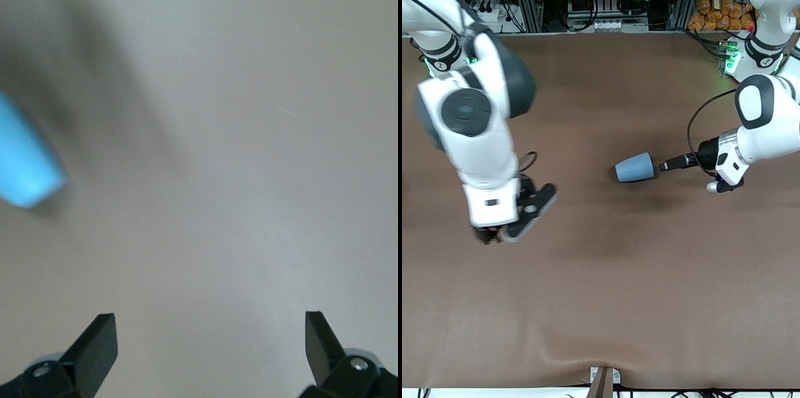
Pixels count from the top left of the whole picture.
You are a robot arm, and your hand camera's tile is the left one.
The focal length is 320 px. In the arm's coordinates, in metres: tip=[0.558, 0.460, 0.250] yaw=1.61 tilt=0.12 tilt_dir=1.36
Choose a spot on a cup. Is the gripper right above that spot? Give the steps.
Cup: at (6, 149)
Where the gripper would land: (199, 220)
Gap right in the picture ≈ -0.182 m
Gap up in the picture ≈ 0.090 m
Picture right, in the arm's axes = (cos(yaw), sin(yaw)) = (cos(1.61), sin(1.61)) = (-0.039, 0.999)
Picture up, in the arm's axes = (-sin(yaw), cos(yaw)) = (-0.999, -0.039)
Move = gap right * picture right + gap up * picture up = -0.182 * (-0.039, 0.999) + 0.090 * (-0.999, -0.039) = (-0.083, -0.185) m
Target = tip + move = (0.558, 0.460) + (-0.083, -0.185) = (0.475, 0.275) m
Length of the move = sqrt((-0.083)^2 + (-0.185)^2) = 0.203 m
Lined up (within 0.02 m)? 0.203 >= 0.02, so no
